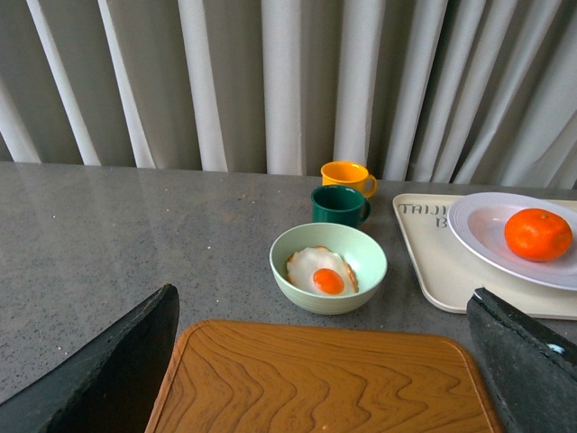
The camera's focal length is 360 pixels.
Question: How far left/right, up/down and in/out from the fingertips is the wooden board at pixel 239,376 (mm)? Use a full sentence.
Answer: The fingertips will meet the wooden board at pixel 239,376 after a gripper-frame move of 52 millimeters to the left, 212 millimeters down and 132 millimeters forward.

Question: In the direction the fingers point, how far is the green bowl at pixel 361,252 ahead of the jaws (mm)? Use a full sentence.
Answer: The forward offset of the green bowl at pixel 361,252 from the gripper's fingertips along the gripper's axis is 281 millimeters.

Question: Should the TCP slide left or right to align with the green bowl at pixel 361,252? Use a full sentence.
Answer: To center on the green bowl at pixel 361,252, the arm must translate right.

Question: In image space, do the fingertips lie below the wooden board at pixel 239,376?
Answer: No.

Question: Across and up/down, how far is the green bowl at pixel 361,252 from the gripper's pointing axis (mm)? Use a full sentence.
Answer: Aligning the claw with the green bowl at pixel 361,252 in the tool frame takes 81 millimeters to the right and 180 millimeters down.

